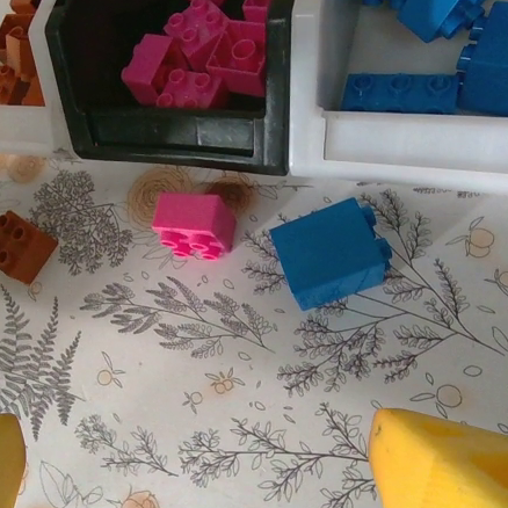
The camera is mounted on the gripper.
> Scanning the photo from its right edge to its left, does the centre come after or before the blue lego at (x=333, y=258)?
after
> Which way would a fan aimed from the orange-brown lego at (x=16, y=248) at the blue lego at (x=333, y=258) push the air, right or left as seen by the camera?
right
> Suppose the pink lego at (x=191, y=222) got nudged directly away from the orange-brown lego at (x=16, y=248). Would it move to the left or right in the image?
right
